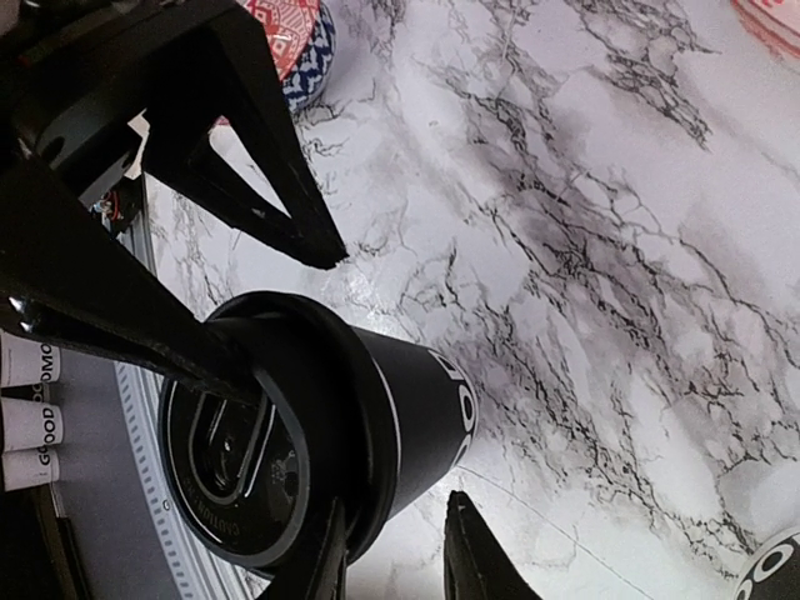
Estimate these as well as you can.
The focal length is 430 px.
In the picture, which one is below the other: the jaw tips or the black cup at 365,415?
the jaw tips
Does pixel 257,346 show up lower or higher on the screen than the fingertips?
higher
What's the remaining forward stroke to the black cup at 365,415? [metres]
about 0.015 metres
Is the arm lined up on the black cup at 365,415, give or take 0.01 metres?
no
